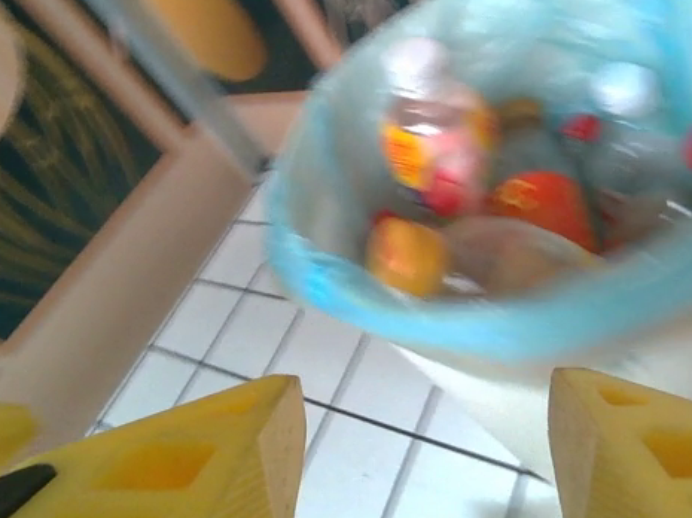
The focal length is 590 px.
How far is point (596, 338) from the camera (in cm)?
21.7
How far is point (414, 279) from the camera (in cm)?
23.2
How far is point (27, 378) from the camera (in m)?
0.692
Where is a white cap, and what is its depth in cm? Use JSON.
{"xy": [625, 90], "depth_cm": 36.4}
